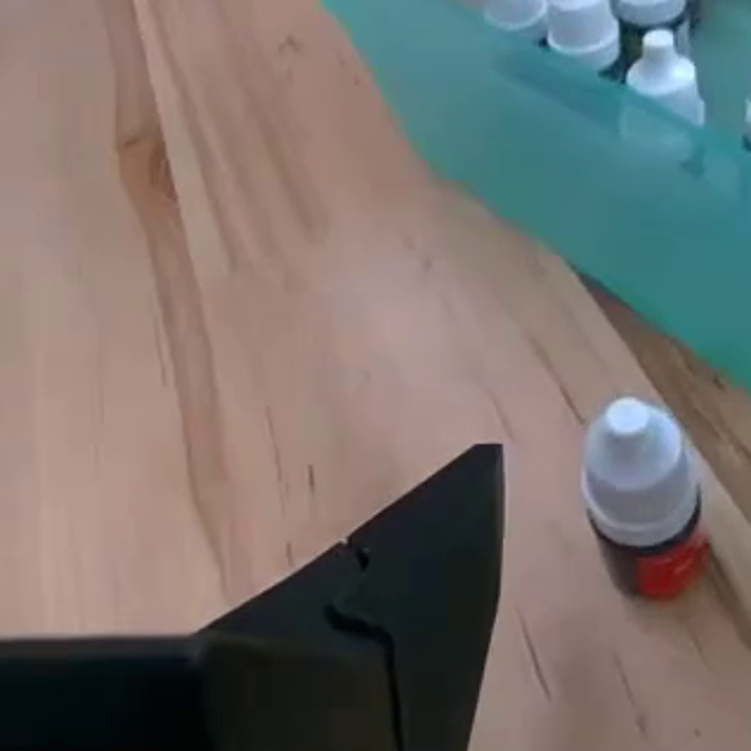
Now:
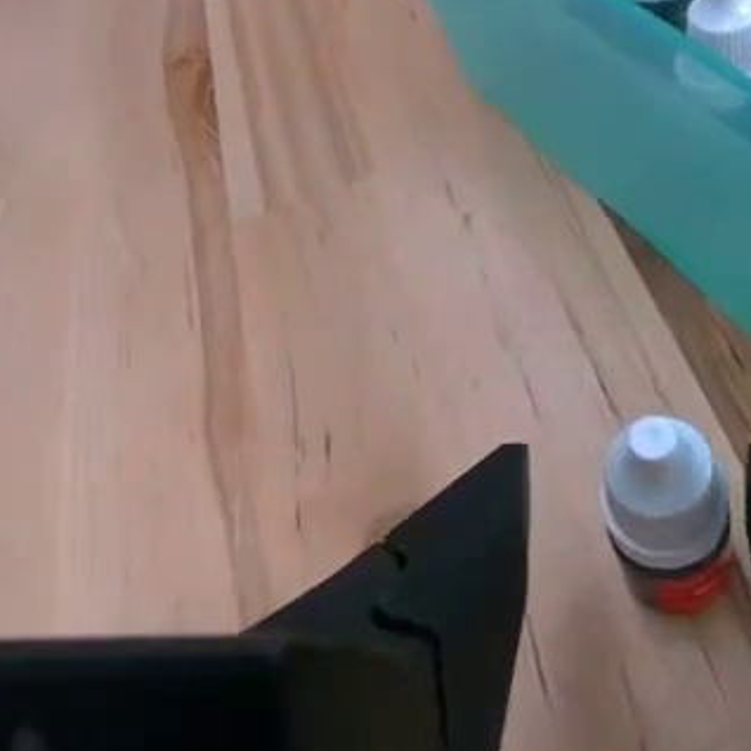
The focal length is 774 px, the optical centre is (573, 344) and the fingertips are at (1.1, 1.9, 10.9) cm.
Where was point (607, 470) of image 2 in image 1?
[585, 456]
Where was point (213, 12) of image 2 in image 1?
[162, 93]
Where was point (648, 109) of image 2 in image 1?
[597, 163]
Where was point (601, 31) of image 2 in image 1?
[546, 96]
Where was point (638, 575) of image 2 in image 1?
[619, 558]
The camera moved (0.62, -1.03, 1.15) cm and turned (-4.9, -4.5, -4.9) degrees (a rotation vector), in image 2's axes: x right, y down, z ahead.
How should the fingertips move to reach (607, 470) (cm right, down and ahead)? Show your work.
Match in image 1: (585, 456)
Lens distortion: small
Without the rotation = (585, 456) rotated by (4.9, 4.5, 4.9) degrees = (639, 393)
Shift in y = 393 - 470 = -77 px
Pixels from centre = 393 - 344 = 49 px
Depth = (focal length × move down - pixels from centre × move ahead) / shift = (774 × (-1.03) - 49 × 1.15) / (-77) = (-797.22 - 56.35) / (-77) = -853.57 / (-77) = 11.1 cm
Right of the camera = (x - centre x) × depth / focal length = (607 - 573) × 11.1 / 774 = 0.5 cm
Down from the camera = (y - centre y) × depth / focal length = (470 - 344) × 11.1 / 774 = 1.8 cm
From the fingertips = (right, down, depth) - fingertips = (0.5, 1.8, 11.1) - (1.1, 1.9, 10.9) = (-0.6, -0.1, 0.2) cm
Between the fingers? yes
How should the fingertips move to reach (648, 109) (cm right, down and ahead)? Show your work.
Match in image 1: (597, 163)
Lens distortion: small
Without the rotation = (597, 163) rotated by (4.9, 4.5, 4.9) degrees = (678, 96)
Shift in x = 678 - 648 = 30 px
Pixels from centre = 678 - 573 = 105 px
Depth = (focal length × move right - pixels from centre × move ahead) / shift = (774 × 0.62 - 105 × 1.15) / 30 = (479.88 - 120.75) / 30 = 359.13 / 30 = 12.0 cm
Right of the camera = (x - centre x) × depth / focal length = (648 - 573) × 12.0 / 774 = 1.2 cm
Down from the camera = (y - centre y) × depth / focal length = (109 - 344) × 12.0 / 774 = -3.6 cm
From the fingertips = (right, down, depth) - fingertips = (1.2, -3.6, 12.0) - (1.1, 1.9, 10.9) = (0.1, -5.5, 1.1) cm
Between the fingers? no
